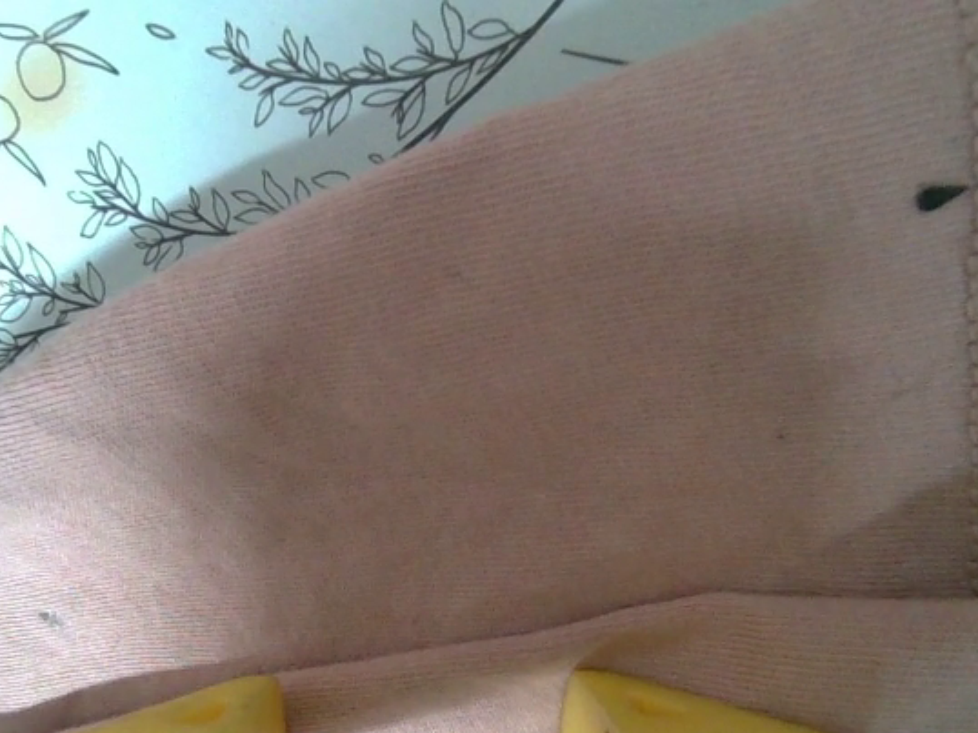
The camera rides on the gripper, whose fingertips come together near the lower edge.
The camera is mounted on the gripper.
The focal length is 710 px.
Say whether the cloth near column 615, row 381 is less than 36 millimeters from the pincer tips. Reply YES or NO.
NO.

